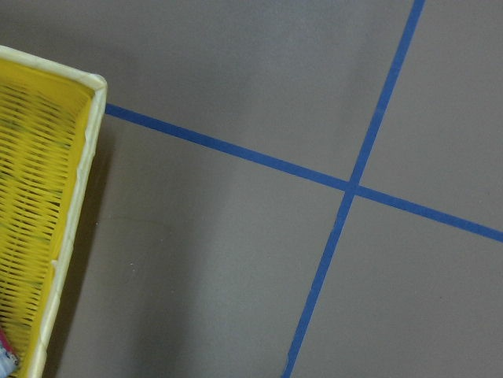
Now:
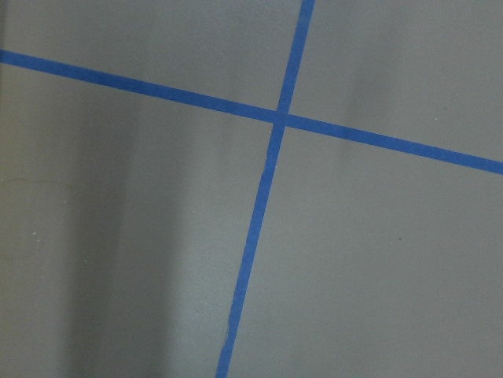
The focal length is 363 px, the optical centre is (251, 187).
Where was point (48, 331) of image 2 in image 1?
[130, 351]
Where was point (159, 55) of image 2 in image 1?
[258, 127]
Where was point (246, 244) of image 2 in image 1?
[309, 290]
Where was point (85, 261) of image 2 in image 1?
[171, 293]
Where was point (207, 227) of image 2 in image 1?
[279, 273]
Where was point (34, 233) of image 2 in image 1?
[131, 265]
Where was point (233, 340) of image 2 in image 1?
[288, 371]
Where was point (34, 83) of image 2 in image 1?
[151, 140]
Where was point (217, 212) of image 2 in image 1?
[289, 261]
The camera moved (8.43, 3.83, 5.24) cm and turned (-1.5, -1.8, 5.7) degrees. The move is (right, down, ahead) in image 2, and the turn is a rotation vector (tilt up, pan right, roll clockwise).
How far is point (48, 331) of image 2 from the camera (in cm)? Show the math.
In image 1: (130, 351)
Lens distortion: small
With the camera's turn undone = (130, 351) rotated by (1.5, 1.8, -5.7) degrees = (160, 349)
Parallax in x = 160 - 48 = 112 px
Pixels from centre = 160 - 251 = -91 px
Depth = (focal length * move right - pixels from centre * move ahead) / parallax = (363 * 8.43 - (-91) * 5.24) / 112 = (3060.09 - (-476.84)) / 112 = 3536.93 / 112 = 31.6 cm
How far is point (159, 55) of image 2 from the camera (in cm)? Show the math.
In image 1: (258, 127)
Lens distortion: small
With the camera's turn undone = (258, 127) rotated by (1.5, 1.8, -5.7) degrees = (263, 116)
Parallax in x = 263 - 159 = 104 px
Pixels from centre = 263 - 251 = 12 px
Depth = (focal length * move right - pixels from centre * move ahead) / parallax = (363 * 8.43 - 12 * 5.24) / 104 = (3060.09 - 62.88) / 104 = 2997.21 / 104 = 28.8 cm
